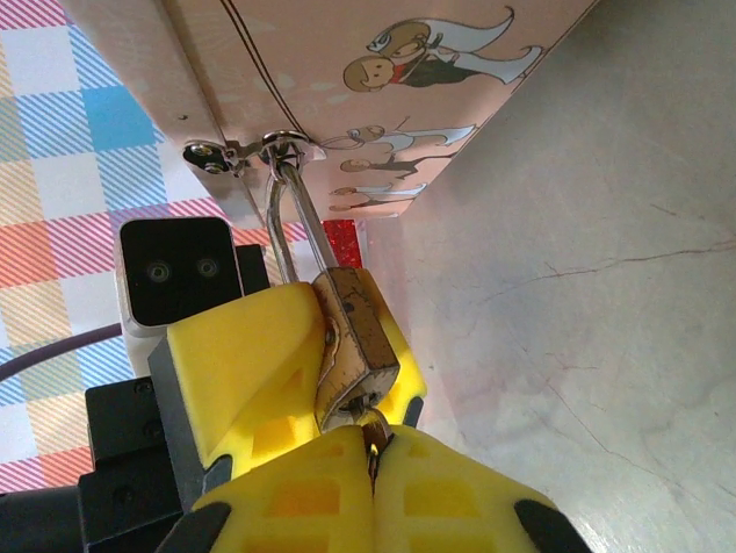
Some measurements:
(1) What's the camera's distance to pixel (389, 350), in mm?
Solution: Measured from the camera, pixel (389, 350) is 93 millimeters away.
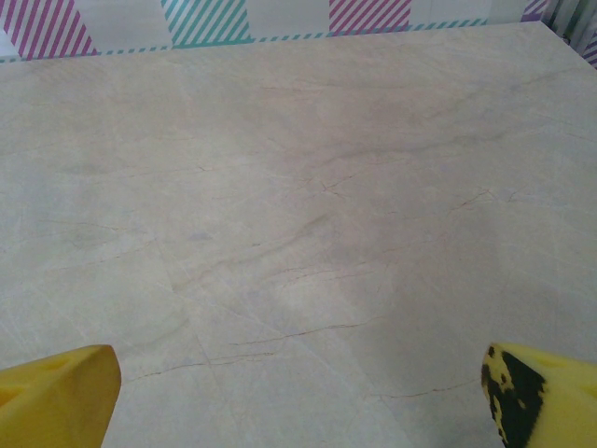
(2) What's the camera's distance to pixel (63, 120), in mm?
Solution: Measured from the camera, pixel (63, 120) is 303 millimeters away.
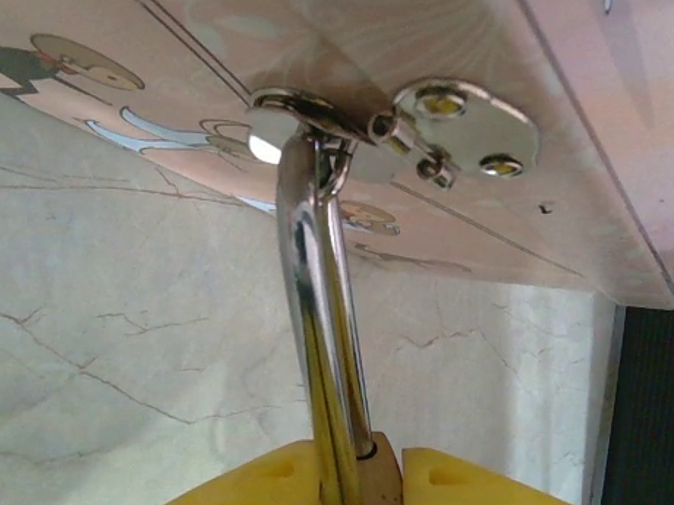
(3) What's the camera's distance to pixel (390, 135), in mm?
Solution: Measured from the camera, pixel (390, 135) is 63 millimeters away.
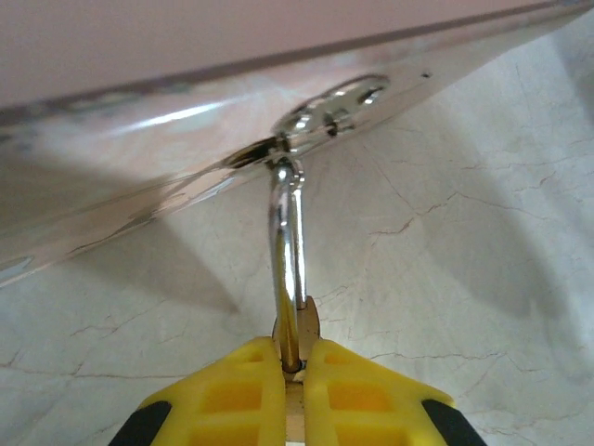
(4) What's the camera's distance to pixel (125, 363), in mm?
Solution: Measured from the camera, pixel (125, 363) is 101 millimeters away.
